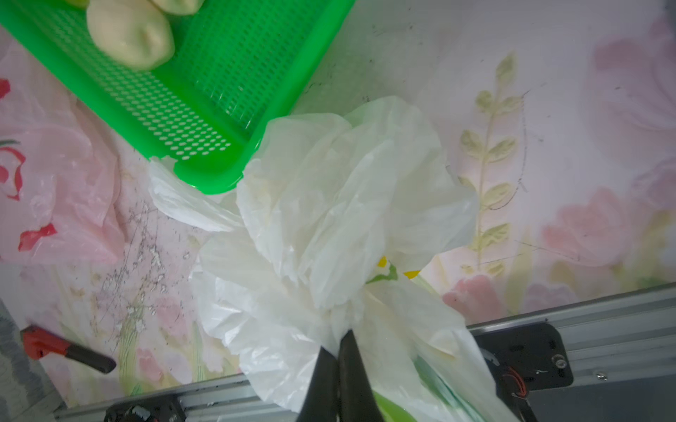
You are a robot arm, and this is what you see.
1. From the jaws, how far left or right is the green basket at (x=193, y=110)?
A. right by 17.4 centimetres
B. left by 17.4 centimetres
B
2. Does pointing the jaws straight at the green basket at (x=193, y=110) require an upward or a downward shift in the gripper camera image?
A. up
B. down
A
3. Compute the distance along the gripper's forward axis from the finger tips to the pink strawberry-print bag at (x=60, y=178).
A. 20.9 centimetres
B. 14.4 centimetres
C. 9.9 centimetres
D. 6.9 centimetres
A
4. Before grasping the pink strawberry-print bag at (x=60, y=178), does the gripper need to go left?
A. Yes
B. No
A
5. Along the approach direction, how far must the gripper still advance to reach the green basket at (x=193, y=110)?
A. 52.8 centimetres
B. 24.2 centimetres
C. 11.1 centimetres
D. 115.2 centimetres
B
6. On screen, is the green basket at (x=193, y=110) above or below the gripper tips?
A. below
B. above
B
